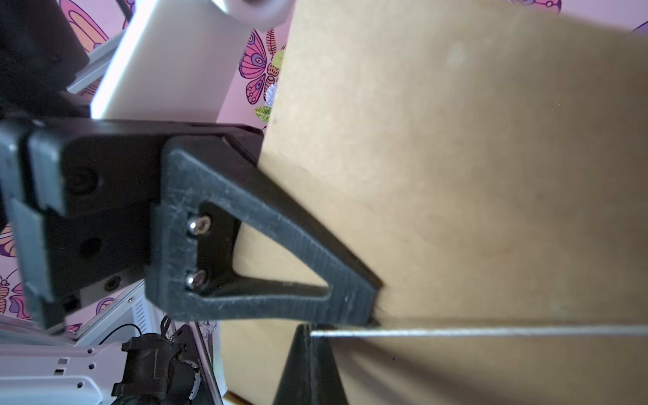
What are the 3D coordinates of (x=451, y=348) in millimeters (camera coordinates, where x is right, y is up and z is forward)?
(37, -40, 78)

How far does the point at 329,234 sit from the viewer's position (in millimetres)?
79

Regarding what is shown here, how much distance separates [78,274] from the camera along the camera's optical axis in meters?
0.072

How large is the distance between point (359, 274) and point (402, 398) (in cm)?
5.1

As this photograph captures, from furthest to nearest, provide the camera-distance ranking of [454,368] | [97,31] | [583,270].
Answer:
[97,31] > [454,368] > [583,270]

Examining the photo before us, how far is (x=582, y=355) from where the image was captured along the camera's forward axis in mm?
67

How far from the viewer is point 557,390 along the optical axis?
73 millimetres

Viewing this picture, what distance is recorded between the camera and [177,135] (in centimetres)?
7.7

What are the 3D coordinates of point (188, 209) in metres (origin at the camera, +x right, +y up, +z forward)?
(-0.043, -0.002, 0.077)

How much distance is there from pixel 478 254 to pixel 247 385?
12.5 centimetres

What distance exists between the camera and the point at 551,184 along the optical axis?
2.17 inches

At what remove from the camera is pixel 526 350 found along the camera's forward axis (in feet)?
0.233

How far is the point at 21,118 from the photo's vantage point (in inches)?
2.38

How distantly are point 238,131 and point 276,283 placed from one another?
0.058 m

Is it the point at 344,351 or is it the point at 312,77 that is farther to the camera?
the point at 344,351

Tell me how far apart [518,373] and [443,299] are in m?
0.028

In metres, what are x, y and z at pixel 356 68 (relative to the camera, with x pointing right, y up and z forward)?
(0.008, 0.031, 0.062)

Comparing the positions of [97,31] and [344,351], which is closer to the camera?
[344,351]

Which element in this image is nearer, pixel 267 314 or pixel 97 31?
pixel 267 314

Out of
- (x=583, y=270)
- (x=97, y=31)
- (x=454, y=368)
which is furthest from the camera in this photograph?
(x=97, y=31)

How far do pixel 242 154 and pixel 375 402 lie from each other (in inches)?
3.91

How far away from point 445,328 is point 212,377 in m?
0.495

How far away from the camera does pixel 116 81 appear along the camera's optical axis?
74mm
